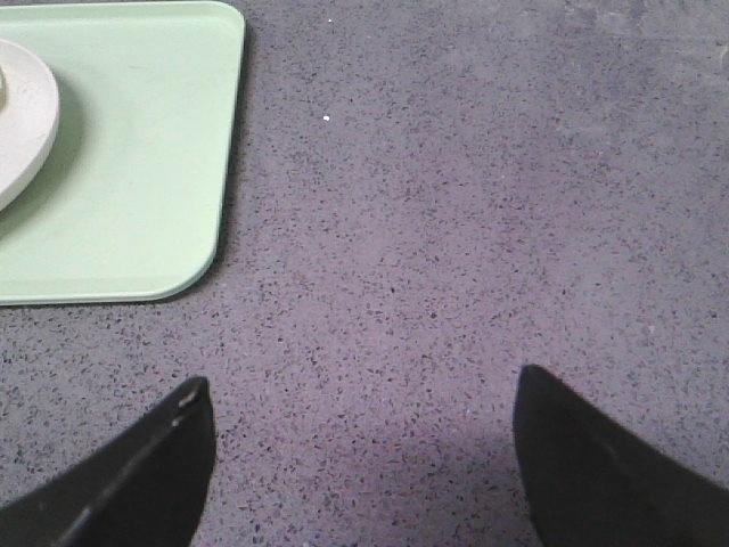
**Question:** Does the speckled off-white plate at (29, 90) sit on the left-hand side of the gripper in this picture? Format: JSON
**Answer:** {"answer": true}

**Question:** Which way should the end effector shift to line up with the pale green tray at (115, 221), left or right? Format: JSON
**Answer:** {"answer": "left"}

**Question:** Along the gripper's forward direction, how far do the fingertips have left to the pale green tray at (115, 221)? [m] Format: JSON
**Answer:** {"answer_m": 0.226}

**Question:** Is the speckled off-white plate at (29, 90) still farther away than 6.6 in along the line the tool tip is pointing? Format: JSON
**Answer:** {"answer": true}

